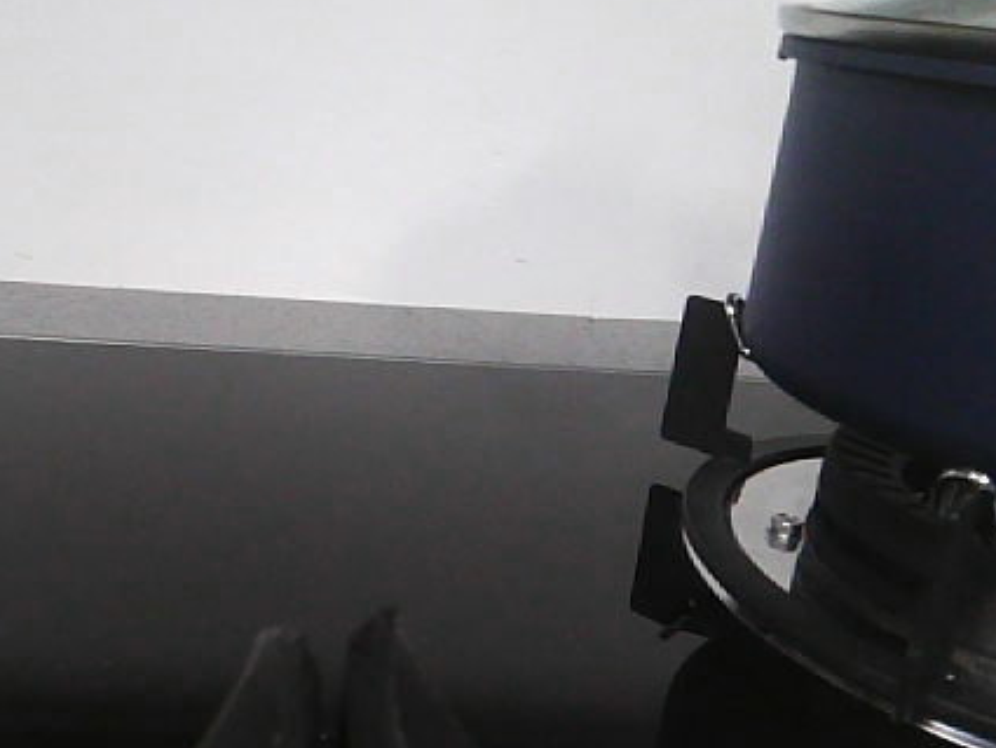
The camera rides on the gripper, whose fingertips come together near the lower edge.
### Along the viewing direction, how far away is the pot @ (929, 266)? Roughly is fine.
From where the picture was taken, the pot @ (929, 266) is about 25 centimeters away.

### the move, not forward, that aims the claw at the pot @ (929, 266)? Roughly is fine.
Pointing the fingers straight at the pot @ (929, 266) calls for a shift of 13 centimeters right and 1 centimeter up.

